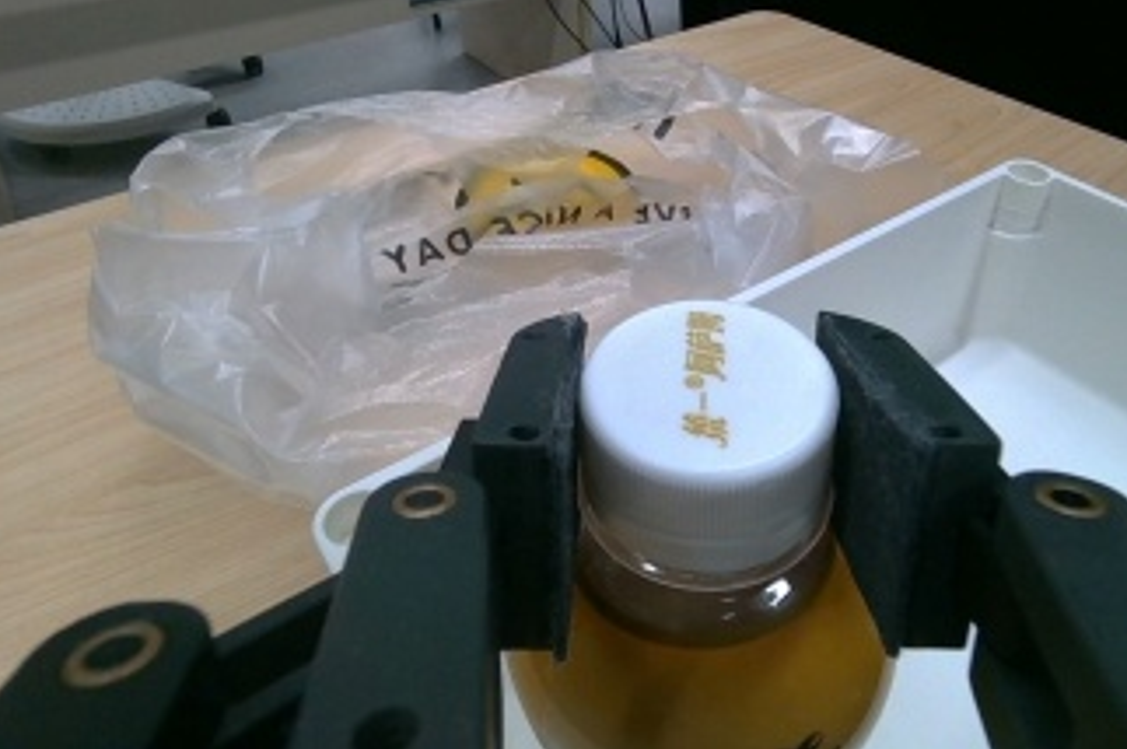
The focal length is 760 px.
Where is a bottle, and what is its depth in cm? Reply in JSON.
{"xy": [726, 645], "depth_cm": 8.7}
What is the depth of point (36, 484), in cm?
28.4
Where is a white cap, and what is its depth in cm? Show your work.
Position in the image: (708, 379)
Opposite edges: (586, 437), (831, 437)
Size in the image = 831 - 586 = 245 px
Actual size: about 2.8 cm
Depth = focal length * actual size / size in the image = 760 * 2.8 / 245 = 8.7 cm
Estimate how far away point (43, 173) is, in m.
1.63
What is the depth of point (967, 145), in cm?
48.7
